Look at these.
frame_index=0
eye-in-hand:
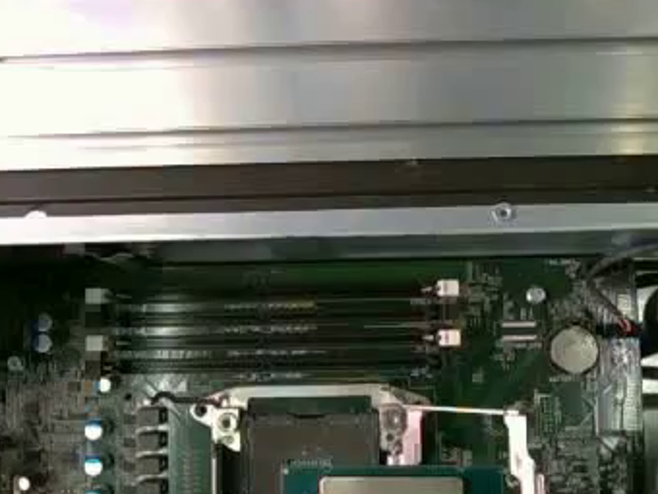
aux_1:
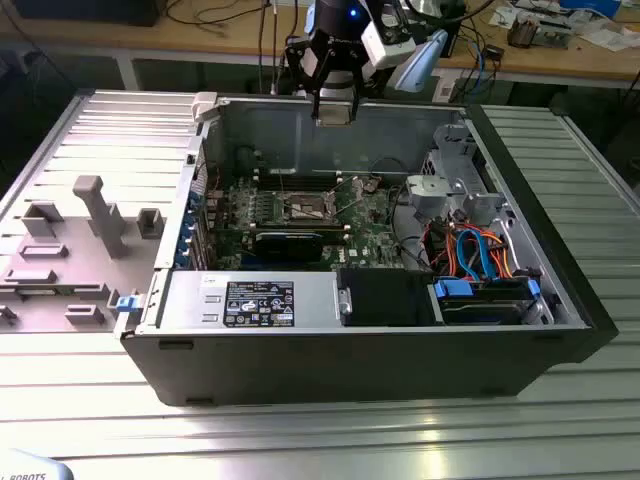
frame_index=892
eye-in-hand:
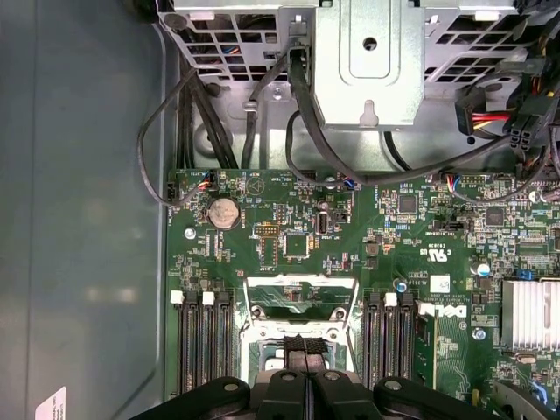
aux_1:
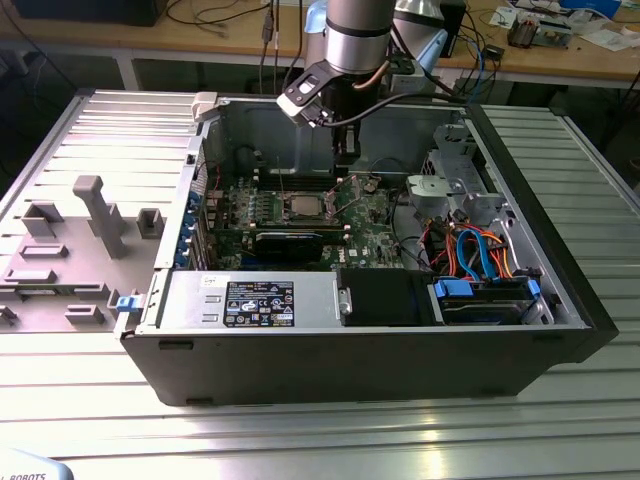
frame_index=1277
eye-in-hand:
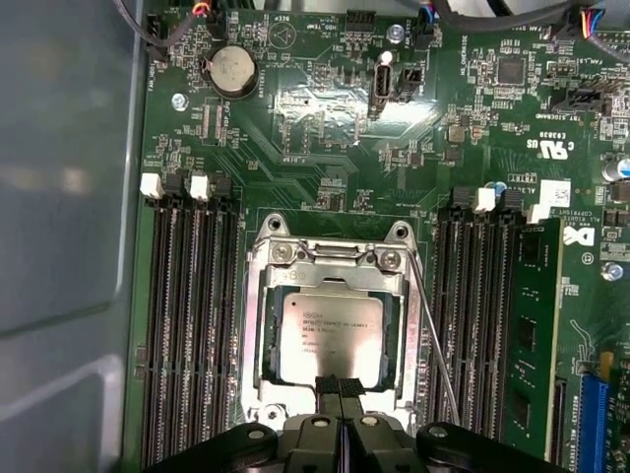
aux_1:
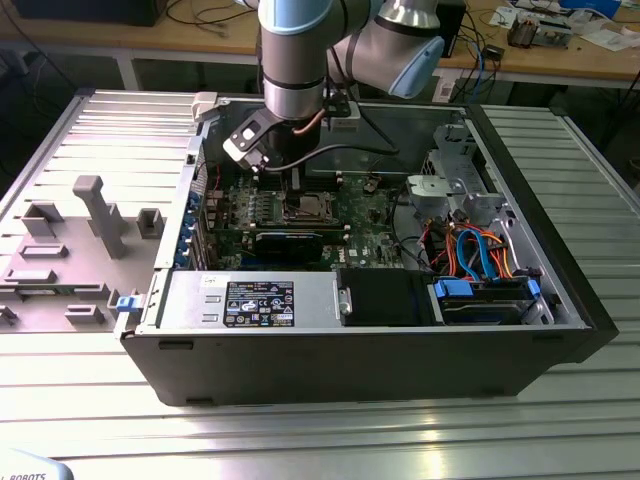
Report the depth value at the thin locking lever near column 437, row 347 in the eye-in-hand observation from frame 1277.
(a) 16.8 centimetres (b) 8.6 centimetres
a
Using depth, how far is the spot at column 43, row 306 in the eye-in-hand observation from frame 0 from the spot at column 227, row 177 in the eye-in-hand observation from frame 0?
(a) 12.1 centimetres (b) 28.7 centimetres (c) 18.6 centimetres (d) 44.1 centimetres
c
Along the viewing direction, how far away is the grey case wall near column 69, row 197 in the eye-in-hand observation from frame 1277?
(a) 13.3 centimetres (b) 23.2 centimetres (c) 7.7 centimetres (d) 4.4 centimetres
a
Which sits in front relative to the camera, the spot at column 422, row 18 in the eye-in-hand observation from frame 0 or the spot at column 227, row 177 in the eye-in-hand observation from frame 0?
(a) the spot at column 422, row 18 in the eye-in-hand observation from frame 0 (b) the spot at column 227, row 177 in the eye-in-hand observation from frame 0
b
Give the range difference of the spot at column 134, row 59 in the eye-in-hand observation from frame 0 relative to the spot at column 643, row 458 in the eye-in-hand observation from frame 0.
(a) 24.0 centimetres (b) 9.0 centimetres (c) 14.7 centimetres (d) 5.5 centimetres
d
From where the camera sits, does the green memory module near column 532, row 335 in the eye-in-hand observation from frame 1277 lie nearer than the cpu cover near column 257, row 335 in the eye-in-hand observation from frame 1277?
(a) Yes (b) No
a
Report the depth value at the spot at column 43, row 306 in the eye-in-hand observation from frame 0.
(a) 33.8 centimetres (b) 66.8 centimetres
a
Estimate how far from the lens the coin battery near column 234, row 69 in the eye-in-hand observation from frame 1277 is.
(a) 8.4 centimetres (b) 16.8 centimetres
b
